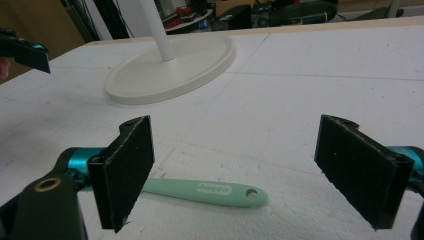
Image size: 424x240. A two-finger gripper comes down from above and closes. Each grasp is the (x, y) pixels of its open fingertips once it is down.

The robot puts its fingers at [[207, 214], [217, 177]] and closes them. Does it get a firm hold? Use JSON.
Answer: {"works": true}

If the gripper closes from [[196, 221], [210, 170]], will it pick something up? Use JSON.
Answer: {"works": true}

